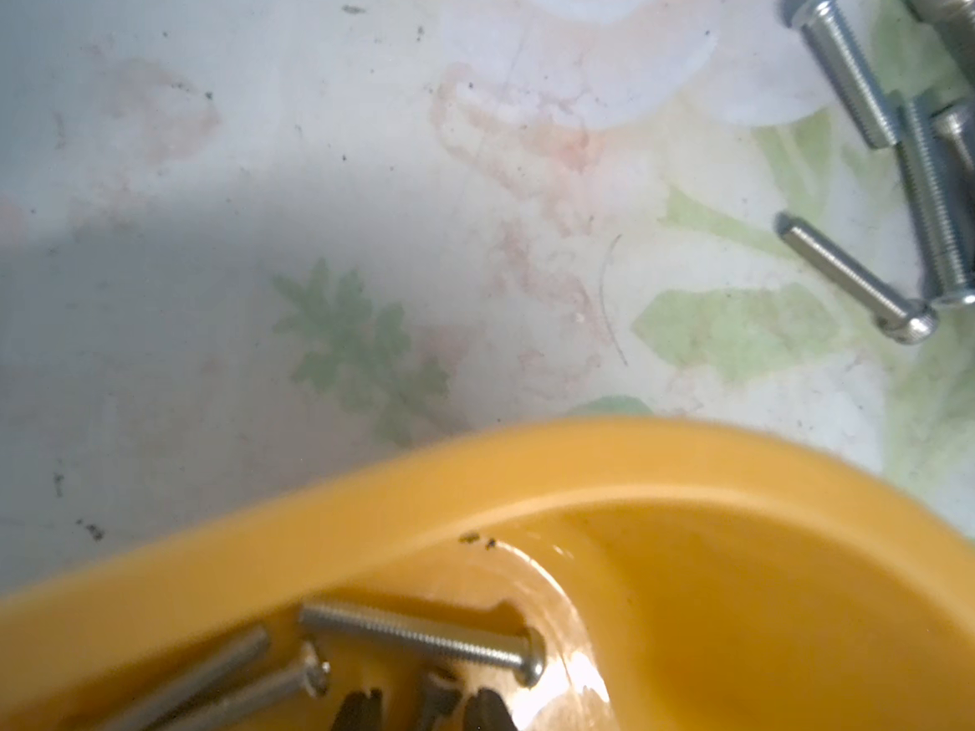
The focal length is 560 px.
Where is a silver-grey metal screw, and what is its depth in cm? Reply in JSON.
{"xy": [905, 318], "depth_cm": 11.6}
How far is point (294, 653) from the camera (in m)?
0.094
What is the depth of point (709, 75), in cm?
11.1
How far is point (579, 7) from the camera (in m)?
0.106
